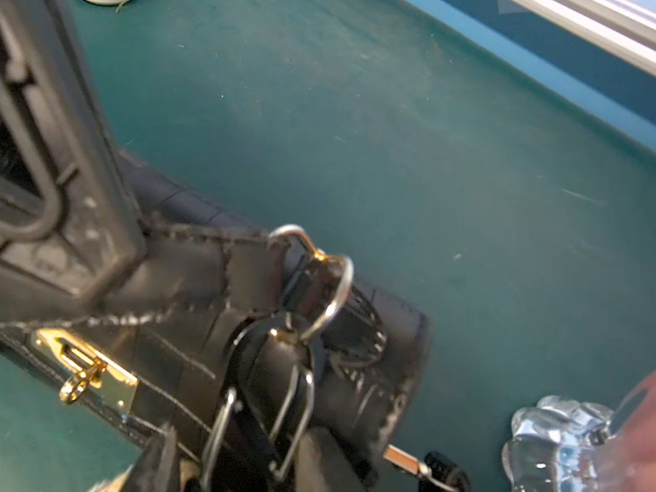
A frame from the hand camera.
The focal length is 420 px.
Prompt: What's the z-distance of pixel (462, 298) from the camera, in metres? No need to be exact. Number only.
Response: 0.32

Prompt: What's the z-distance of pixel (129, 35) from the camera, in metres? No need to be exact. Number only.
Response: 0.39

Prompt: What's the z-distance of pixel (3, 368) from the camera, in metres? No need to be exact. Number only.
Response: 0.19

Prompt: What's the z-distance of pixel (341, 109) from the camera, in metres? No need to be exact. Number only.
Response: 0.41

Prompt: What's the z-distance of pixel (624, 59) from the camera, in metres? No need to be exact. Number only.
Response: 0.44

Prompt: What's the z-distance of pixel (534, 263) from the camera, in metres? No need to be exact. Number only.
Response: 0.36

